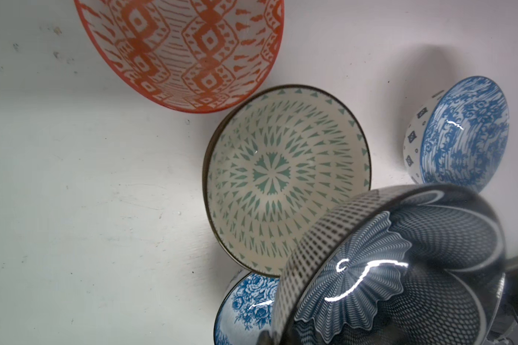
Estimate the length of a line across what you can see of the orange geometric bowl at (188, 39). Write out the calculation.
Actual size ≈ 10.7 cm
Edge pixels: (96, 47), (279, 47)
Size in pixels = 279 - 96 = 183 px
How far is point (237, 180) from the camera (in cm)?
20.7
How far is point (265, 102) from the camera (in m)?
0.15
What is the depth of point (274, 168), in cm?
21.3
